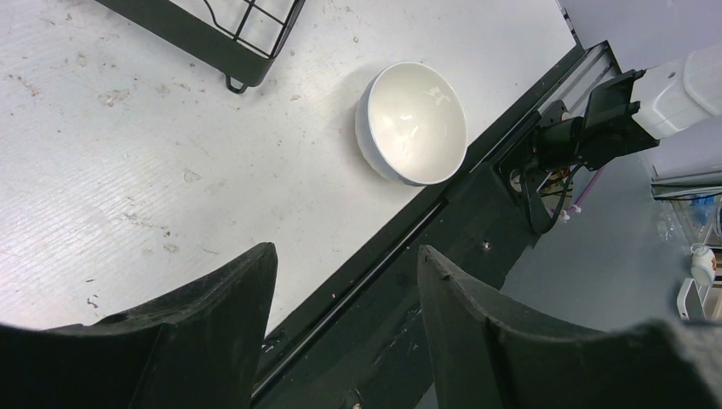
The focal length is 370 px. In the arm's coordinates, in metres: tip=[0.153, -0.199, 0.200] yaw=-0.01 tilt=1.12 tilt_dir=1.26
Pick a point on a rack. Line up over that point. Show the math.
Rack: at (239, 47)
Where the gripper would land: (240, 257)
Offset right in the picture ≈ -0.025 m
Offset up in the picture ≈ 0.144 m
Picture right, in the arm's axes = (cos(yaw), sin(yaw)) = (cos(-0.01), sin(-0.01)) = (1.000, -0.010)
Picture up, in the arm's axes = (-sin(yaw), cos(yaw)) = (0.010, 1.000)
Move = offset right × picture right + offset up × picture up = -0.025 × (1.000, -0.010) + 0.144 × (0.010, 1.000) = (-0.024, 0.144) m
New position = tip + move = (0.153, -0.199) + (-0.024, 0.144) = (0.129, -0.055) m
Length of the move = √((-0.024)² + 0.144²) = 0.146 m
Already lined up (within 0.02 m)? 0.146 ≥ 0.02, so no
